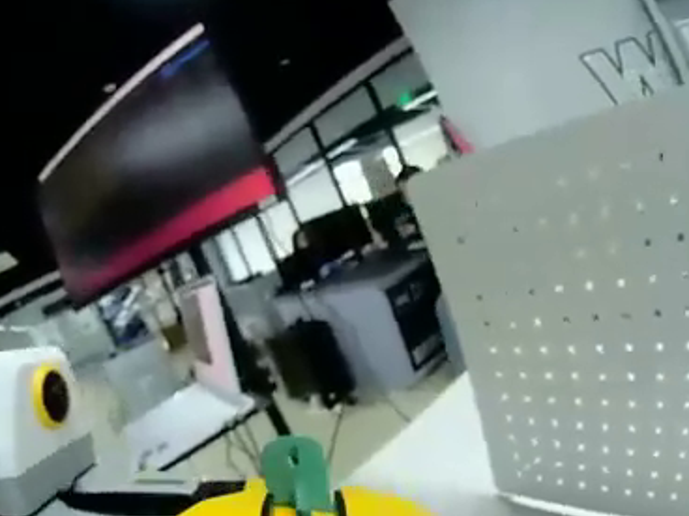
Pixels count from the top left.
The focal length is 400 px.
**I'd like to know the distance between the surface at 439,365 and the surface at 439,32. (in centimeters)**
239 cm.

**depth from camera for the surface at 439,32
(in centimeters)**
251 cm.

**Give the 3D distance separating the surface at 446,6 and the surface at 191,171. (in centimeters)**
266 cm.

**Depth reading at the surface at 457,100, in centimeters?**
262 cm.

